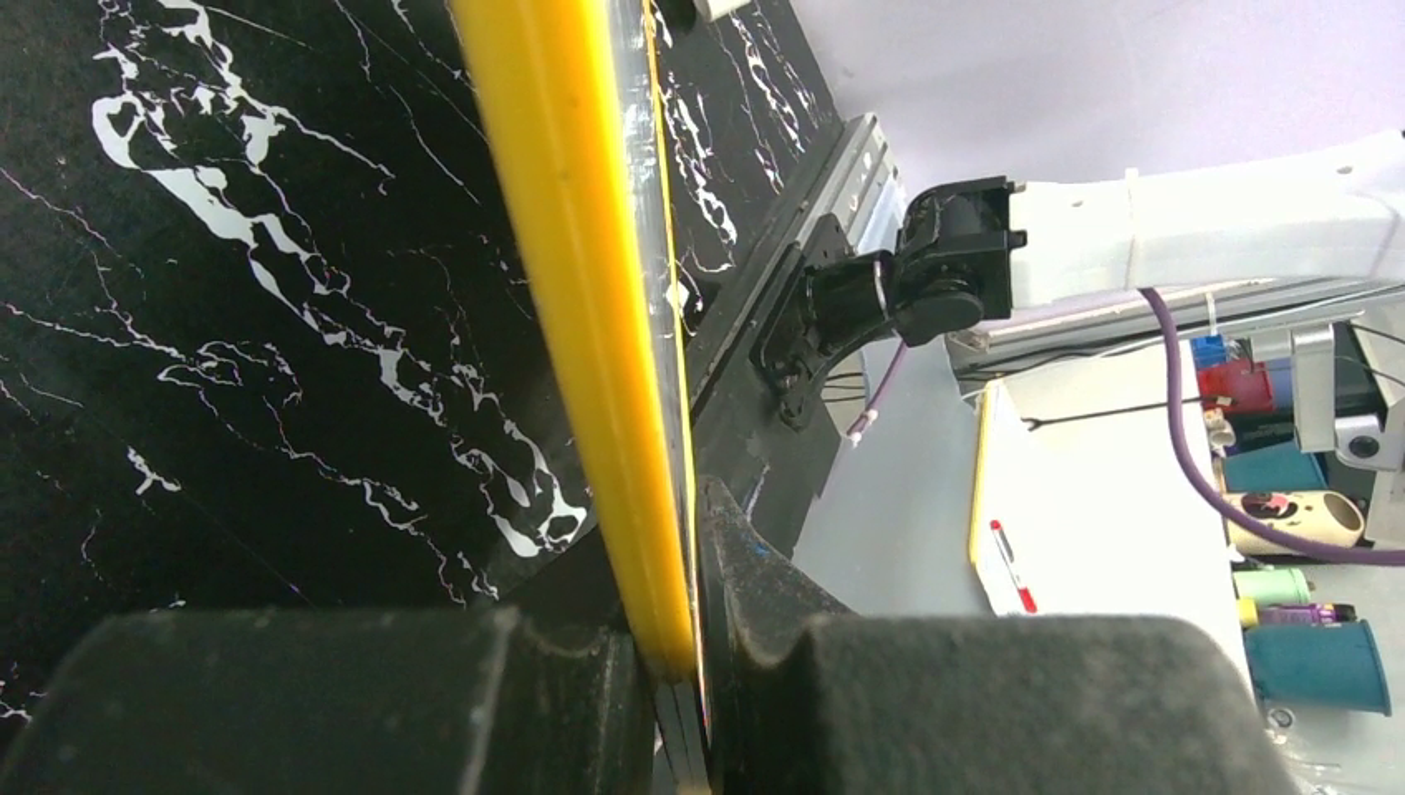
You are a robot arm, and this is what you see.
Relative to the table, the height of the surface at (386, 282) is 0.0 cm.
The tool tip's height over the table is 14.0 cm.
